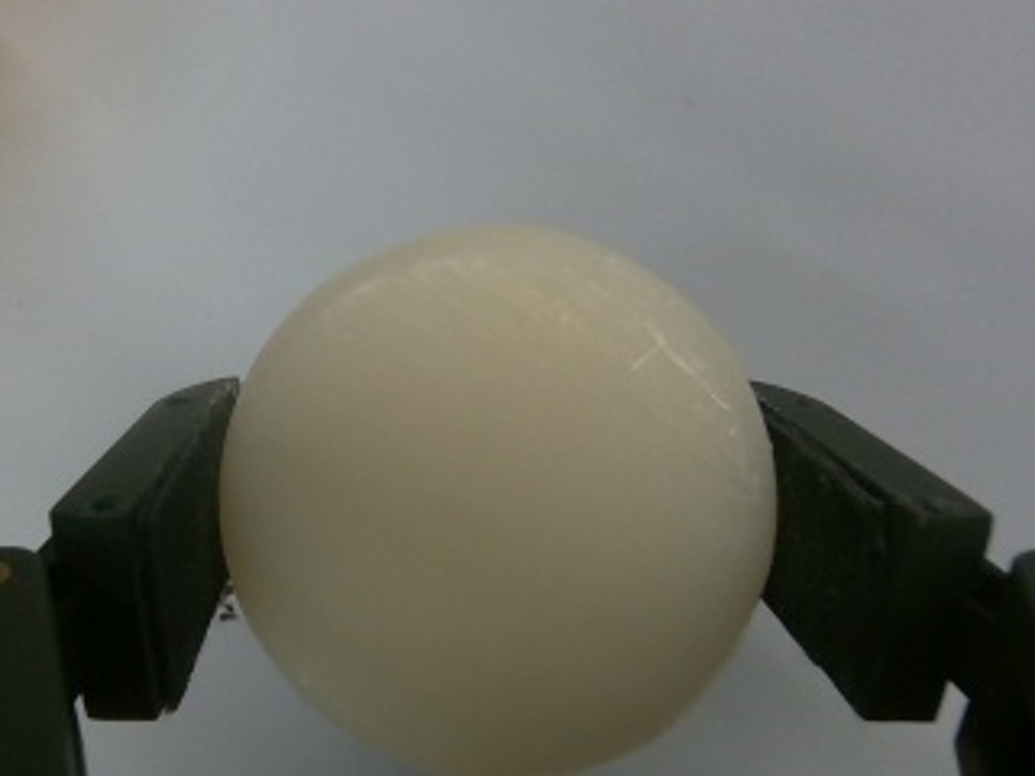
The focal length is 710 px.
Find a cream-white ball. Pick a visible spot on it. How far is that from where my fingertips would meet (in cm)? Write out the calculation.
Where the fingertips would meet: pixel (481, 428), depth ≈ 11.2 cm
Cream-white ball: pixel (499, 470), depth ≈ 6.7 cm
Forward = object depth - fingertip depth = 6.7 - 11.2 = -4.5 cm
Right of the fingertips ≈ -0.2 cm
Down from the fingertips ≈ 0.1 cm
Total distance = √(forward² + right² + down²) = √((-4.5)² + (-0.2)² + 0.1²) = 4.5 cm
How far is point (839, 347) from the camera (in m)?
0.127
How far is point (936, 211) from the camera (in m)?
0.127
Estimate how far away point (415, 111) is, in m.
0.144
